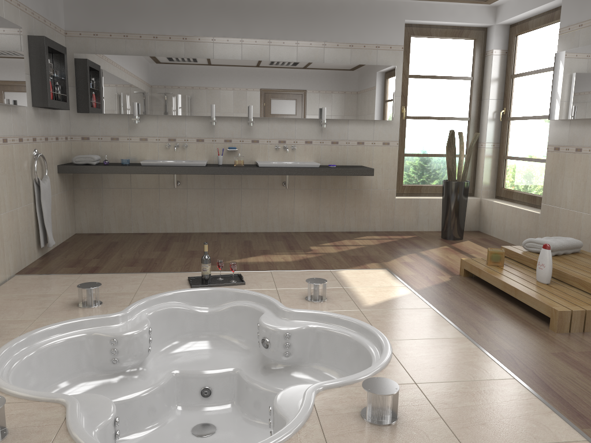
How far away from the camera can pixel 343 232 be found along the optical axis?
6016 mm

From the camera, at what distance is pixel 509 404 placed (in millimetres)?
2194

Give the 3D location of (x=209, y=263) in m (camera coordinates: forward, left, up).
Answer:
(3.82, 0.64, -0.31)

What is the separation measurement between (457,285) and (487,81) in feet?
10.4

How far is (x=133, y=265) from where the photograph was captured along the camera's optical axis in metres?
4.36

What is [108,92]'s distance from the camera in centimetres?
536

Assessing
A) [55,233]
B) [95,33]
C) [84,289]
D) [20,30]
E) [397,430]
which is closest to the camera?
[397,430]

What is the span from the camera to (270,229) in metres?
5.93

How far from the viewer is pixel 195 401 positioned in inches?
130

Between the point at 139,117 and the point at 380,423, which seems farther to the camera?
the point at 139,117

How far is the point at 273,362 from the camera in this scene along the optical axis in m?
3.30

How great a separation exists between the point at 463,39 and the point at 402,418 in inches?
204

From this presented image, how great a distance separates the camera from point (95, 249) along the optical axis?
193 inches

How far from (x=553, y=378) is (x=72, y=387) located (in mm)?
2586

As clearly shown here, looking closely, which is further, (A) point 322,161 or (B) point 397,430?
(A) point 322,161

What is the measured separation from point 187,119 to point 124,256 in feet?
5.80

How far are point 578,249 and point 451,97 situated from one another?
2663mm

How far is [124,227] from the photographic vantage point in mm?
5701

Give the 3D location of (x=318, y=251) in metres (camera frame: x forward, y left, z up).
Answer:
(4.99, -0.23, -0.30)

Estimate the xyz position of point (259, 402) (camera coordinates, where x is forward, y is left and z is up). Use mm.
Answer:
(3143, 222, -1115)

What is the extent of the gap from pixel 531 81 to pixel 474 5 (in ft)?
3.62

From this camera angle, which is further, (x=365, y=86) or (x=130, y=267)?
(x=365, y=86)

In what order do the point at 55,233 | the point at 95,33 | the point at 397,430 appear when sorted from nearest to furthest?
1. the point at 397,430
2. the point at 55,233
3. the point at 95,33
